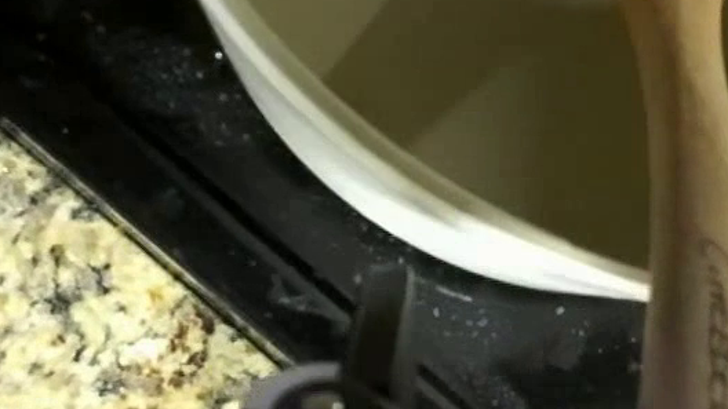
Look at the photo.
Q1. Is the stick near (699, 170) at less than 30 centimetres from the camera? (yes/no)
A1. Yes.

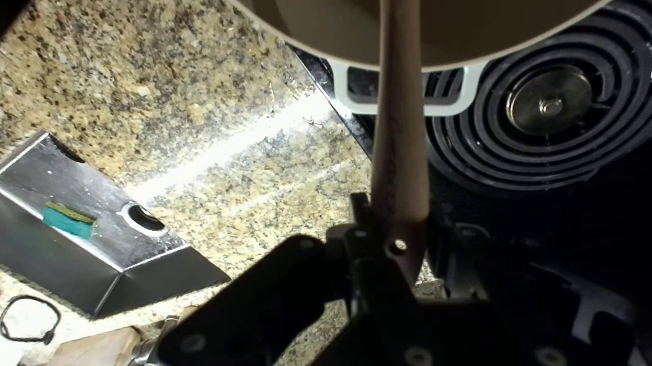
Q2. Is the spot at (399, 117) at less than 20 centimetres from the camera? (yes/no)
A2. Yes.

